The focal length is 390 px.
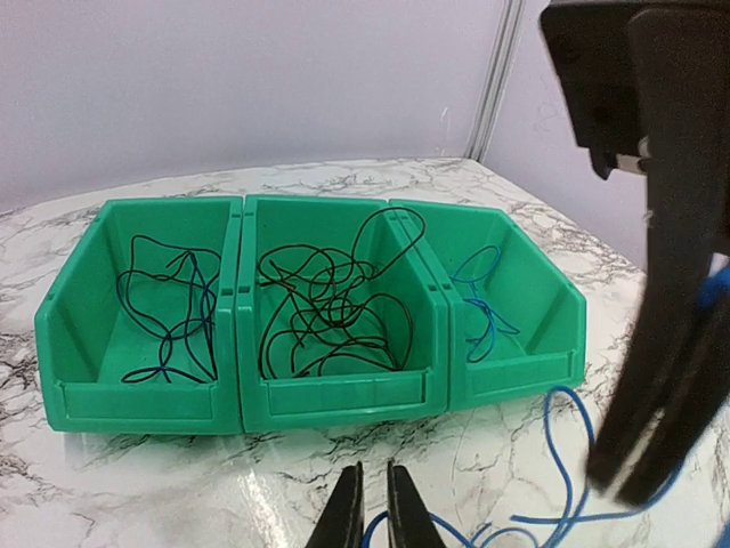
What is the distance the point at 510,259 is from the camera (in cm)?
33.2

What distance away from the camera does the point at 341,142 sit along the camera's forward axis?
637 mm

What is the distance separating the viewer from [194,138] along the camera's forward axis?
49.9 centimetres

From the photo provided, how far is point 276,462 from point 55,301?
0.529 feet

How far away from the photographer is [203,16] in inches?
15.68

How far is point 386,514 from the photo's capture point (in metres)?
0.190

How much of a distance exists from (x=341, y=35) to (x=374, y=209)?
1.256 feet

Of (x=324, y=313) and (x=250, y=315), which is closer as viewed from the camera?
(x=250, y=315)

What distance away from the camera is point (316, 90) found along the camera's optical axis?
1.820ft

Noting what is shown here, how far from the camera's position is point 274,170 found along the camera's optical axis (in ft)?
1.793

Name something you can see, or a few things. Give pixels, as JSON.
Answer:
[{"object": "thin blue cable", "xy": [551, 429]}]

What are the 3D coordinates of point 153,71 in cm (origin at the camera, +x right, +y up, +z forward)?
(-29.4, 28.2, 40.8)

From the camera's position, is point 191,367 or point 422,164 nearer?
point 191,367

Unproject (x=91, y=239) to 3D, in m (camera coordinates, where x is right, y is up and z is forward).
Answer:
(-0.196, 0.030, 0.220)

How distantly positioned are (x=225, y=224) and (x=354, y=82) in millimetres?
412

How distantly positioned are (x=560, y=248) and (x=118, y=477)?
559 millimetres

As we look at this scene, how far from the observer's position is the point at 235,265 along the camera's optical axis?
0.221 metres

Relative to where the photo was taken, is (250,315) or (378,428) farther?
(378,428)
